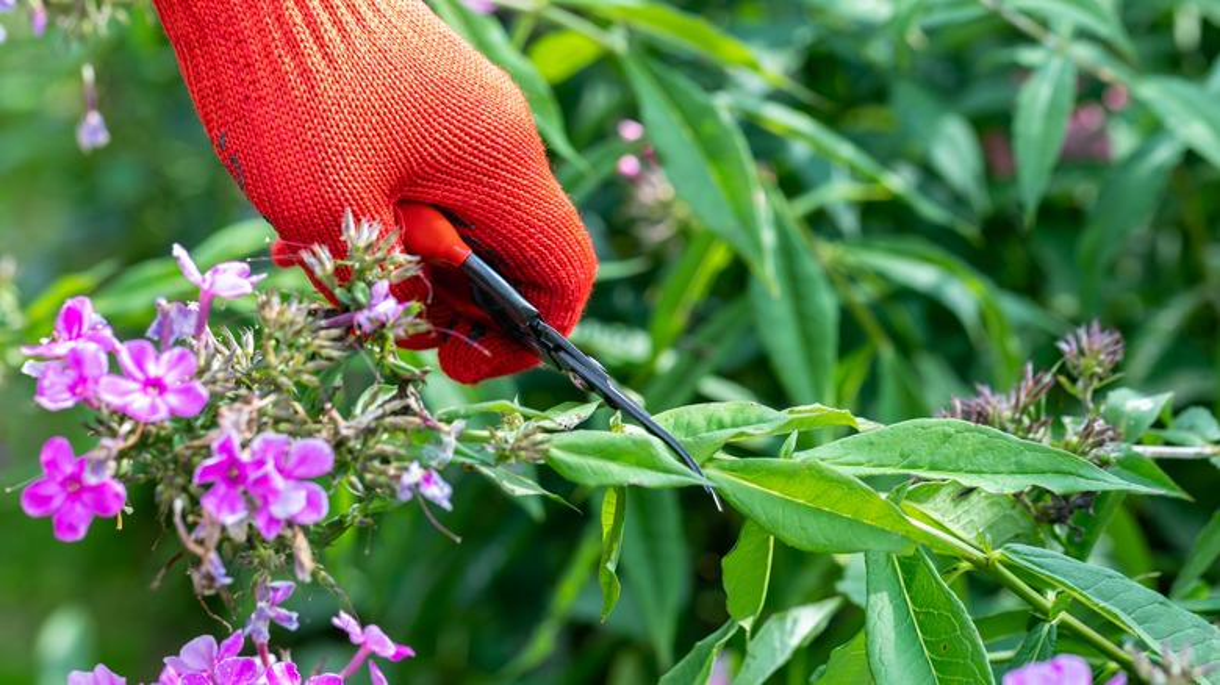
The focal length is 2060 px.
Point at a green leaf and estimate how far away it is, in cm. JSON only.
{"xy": [965, 457], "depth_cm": 56.5}
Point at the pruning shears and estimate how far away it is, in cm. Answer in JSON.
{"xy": [523, 316], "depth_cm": 59.8}
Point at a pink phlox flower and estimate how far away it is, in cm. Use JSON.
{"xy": [154, 383], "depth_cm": 51.6}
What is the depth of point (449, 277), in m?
0.621
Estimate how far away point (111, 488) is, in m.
0.515
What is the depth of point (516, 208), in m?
0.621
